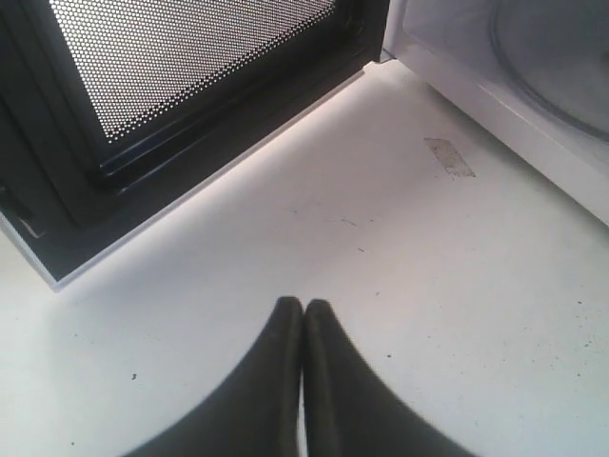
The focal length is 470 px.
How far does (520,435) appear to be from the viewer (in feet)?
0.877

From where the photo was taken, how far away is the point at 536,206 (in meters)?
0.372

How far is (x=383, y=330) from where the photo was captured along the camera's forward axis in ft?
1.015

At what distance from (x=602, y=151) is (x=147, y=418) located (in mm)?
325

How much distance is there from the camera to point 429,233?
1.177 feet

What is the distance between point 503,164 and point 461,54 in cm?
10.0

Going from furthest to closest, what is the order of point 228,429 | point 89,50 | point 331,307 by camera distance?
point 89,50, point 331,307, point 228,429

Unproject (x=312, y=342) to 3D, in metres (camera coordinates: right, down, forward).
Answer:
(0.002, 0.030, 0.105)

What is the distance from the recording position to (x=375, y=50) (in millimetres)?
440

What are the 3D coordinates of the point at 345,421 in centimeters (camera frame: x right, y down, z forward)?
(0.6, 3.0, 6.6)

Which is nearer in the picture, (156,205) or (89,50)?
(89,50)

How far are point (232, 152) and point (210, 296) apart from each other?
12.1 cm

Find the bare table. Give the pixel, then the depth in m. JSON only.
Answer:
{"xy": [447, 287], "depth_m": 0.329}

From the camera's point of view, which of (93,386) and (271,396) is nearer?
(271,396)

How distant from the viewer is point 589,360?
29.3cm

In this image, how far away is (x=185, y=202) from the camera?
37.6 centimetres

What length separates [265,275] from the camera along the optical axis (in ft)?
1.102

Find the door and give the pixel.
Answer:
[191,67]

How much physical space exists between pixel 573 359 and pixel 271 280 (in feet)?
0.652
